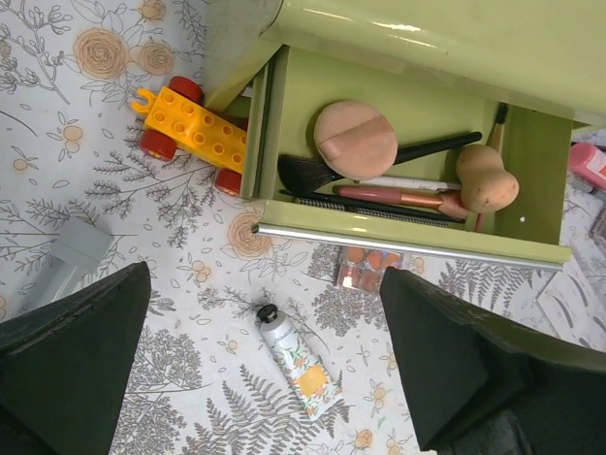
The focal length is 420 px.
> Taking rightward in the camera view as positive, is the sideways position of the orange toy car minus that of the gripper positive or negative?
Negative.
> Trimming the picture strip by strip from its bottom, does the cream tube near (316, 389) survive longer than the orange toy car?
No.
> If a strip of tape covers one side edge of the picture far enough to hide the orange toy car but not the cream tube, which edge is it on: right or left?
Left.
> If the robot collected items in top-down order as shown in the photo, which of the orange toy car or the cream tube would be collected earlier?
The orange toy car.
